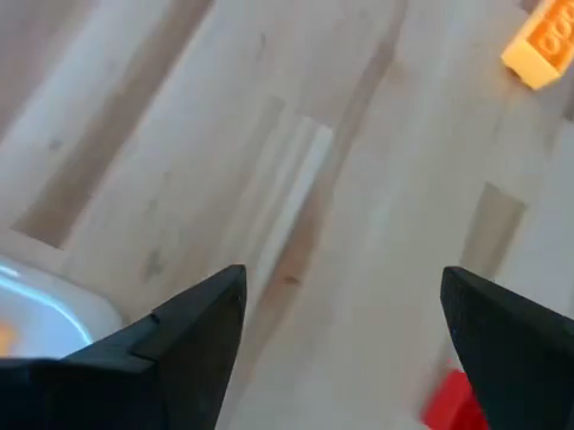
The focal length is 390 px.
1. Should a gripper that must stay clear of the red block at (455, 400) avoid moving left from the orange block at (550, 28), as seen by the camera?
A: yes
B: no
A
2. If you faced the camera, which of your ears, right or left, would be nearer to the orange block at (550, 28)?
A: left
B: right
A
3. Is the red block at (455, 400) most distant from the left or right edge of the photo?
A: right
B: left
B
